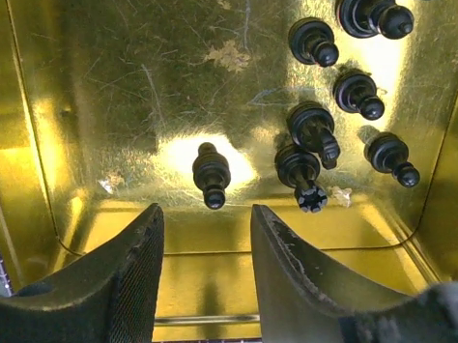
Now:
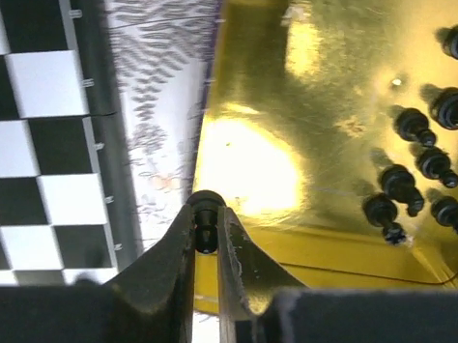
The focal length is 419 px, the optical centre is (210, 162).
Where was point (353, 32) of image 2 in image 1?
out of view
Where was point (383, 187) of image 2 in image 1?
[293, 135]
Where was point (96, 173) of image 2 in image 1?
out of view
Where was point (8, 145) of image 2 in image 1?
out of view
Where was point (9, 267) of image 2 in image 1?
out of view
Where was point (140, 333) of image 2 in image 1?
on the gripper
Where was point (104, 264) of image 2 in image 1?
out of view
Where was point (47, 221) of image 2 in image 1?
out of view
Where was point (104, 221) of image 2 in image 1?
out of view
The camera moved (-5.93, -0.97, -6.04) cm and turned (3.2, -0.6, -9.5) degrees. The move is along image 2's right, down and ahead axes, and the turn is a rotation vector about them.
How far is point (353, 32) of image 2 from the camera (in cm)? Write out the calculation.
In image 1: out of view, so can't triangulate
Estimated depth ~ 19.7 cm
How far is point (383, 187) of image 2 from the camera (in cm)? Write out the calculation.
In image 1: (293, 135)
Lens distortion: small
With the camera's turn undone = (293, 135) rotated by (-3.2, 0.6, 9.5) degrees = (299, 173)
Parallax in x = 299 - 383 = -84 px
Pixels from centre = 299 - 210 = 89 px
Depth = (focal length * move right - pixels from centre * move ahead) / parallax = (419 * (-5.93) - 89 * (-6.04)) / (-84) = (-2484.67 - (-537.56)) / (-84) = -1947.11 / (-84) = 23.2 cm
